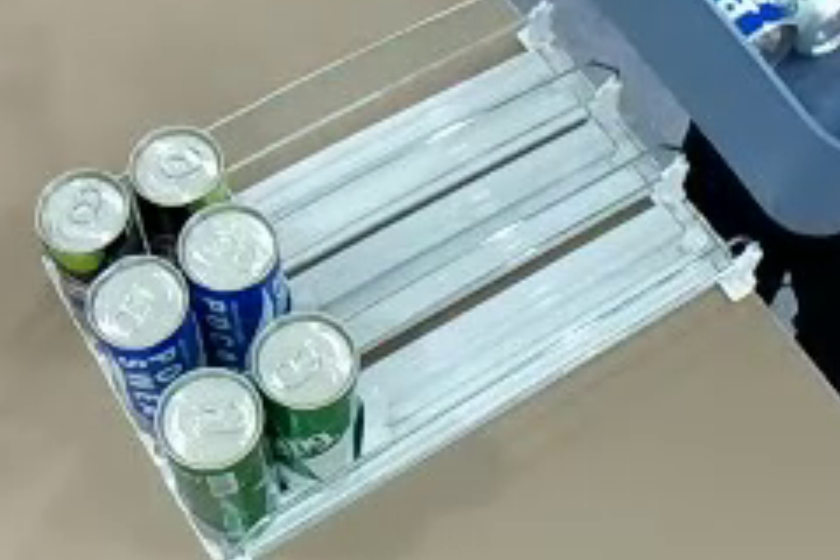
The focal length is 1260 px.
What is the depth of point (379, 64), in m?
0.85
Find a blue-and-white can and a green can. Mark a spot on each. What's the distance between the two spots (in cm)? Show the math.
Blue-and-white can: pixel (229, 250), depth ≈ 62.5 cm
Green can: pixel (299, 358), depth ≈ 60.5 cm
Difference in the image plane ≈ 6.7 cm
Depth difference = 62.5 − 60.5 = 2.0 cm
Total distance = √(difference in the image plane² + depth difference²) = √(6.7² + 2.0²) = 7.0 cm
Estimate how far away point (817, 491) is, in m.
0.75
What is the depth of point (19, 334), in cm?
75.1
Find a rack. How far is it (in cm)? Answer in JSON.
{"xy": [463, 197], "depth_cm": 80.6}
